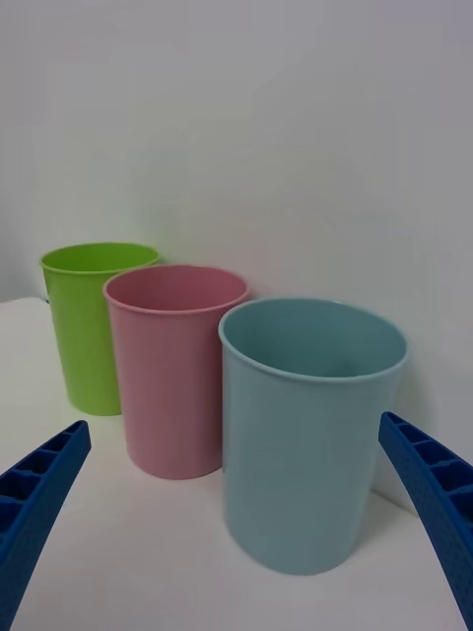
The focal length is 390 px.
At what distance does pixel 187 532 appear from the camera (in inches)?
15.83

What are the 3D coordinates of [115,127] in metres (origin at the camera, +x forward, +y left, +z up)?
(0.581, 0.176, 0.289)

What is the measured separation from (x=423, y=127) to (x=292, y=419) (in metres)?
0.266

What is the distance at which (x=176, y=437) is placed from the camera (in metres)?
0.438

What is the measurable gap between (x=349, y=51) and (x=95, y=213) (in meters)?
0.492

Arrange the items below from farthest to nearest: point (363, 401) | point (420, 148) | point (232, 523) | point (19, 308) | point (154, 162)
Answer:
point (19, 308), point (154, 162), point (232, 523), point (420, 148), point (363, 401)

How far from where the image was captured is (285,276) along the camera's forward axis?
45.9cm

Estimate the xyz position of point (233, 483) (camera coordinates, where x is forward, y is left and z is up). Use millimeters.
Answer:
(371, -1, -159)

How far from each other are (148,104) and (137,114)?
2.9 cm

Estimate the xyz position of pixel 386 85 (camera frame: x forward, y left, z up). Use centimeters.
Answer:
(33.2, -13.4, 20.2)

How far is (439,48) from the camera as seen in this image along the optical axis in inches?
11.86

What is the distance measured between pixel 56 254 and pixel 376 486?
536mm

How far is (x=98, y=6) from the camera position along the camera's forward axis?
531 millimetres

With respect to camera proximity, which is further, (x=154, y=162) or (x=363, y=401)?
(x=154, y=162)

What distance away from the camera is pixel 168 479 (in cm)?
46.6

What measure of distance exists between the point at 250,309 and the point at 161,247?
0.839ft

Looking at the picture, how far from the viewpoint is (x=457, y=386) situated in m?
0.365

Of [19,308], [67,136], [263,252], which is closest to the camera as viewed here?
[263,252]

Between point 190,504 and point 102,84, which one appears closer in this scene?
point 190,504

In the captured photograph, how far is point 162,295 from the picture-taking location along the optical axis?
51.1 centimetres

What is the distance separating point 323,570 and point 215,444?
0.169 m

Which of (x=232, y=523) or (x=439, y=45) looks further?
(x=232, y=523)

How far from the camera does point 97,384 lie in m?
0.549
